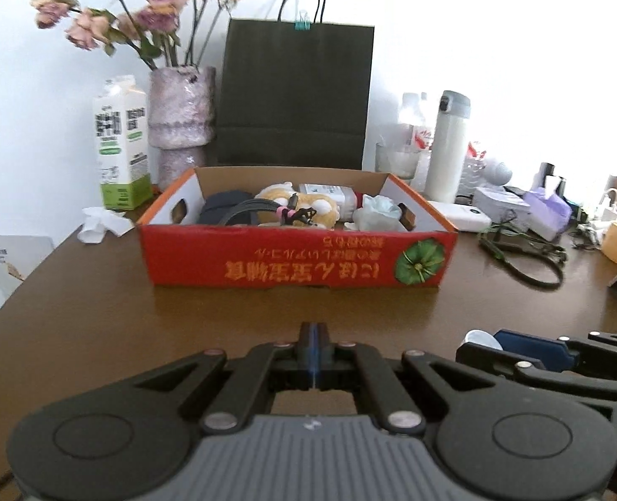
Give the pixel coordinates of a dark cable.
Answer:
[250, 213]

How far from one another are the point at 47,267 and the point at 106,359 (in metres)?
0.214

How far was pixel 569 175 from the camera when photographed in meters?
0.661

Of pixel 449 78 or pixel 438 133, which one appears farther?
pixel 449 78

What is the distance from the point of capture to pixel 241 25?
1.357 feet

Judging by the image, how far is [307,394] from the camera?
209mm

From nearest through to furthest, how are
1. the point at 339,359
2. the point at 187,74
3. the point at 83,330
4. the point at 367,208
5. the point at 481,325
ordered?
the point at 339,359 < the point at 83,330 < the point at 481,325 < the point at 367,208 < the point at 187,74

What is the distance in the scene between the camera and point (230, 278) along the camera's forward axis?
0.999ft

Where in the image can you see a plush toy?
(307, 200)

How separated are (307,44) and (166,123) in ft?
0.892

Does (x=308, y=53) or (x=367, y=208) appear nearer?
(x=367, y=208)

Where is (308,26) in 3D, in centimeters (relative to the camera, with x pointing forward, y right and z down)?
(42.5, -0.2, -37.3)

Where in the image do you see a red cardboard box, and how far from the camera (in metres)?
(296, 261), 0.299 metres

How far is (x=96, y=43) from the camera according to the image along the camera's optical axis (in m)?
0.319

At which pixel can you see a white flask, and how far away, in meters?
(448,148), 0.491 meters

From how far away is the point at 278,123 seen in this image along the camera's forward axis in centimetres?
49.3

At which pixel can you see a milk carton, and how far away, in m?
(120, 143), 0.420 m

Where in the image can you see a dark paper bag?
(296, 97)

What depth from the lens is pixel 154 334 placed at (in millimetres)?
245

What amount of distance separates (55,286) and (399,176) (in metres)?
0.568

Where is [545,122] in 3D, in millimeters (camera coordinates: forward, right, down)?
(591, 614, -335)

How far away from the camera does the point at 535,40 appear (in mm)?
482

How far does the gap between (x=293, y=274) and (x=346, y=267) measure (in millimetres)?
53
